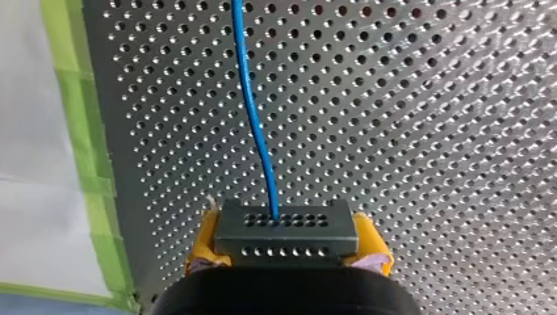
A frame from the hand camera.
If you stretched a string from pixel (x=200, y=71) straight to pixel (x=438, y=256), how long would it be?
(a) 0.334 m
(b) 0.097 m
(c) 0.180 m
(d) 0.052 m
(a)
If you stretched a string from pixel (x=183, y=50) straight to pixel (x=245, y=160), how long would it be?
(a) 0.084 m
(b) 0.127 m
(b)
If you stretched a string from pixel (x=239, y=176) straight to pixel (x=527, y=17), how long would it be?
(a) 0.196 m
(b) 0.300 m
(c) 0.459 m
(b)
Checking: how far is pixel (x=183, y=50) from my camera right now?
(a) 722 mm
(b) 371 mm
(b)
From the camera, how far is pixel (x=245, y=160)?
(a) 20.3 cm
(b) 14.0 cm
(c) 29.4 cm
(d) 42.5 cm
(d)
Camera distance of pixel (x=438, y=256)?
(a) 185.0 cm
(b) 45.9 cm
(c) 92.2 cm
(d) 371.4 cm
(b)
